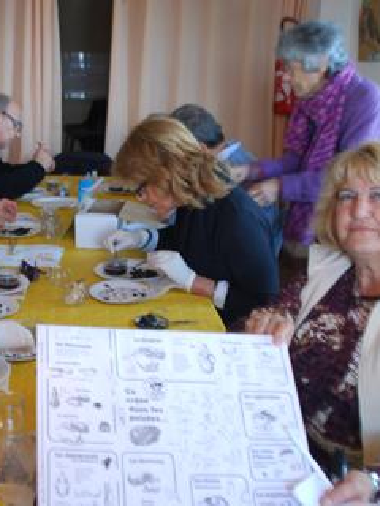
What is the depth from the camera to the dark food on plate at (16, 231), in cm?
280.5
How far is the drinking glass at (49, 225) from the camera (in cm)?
277.5
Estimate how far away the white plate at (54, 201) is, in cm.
340.4
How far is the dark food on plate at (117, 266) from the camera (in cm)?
223.8
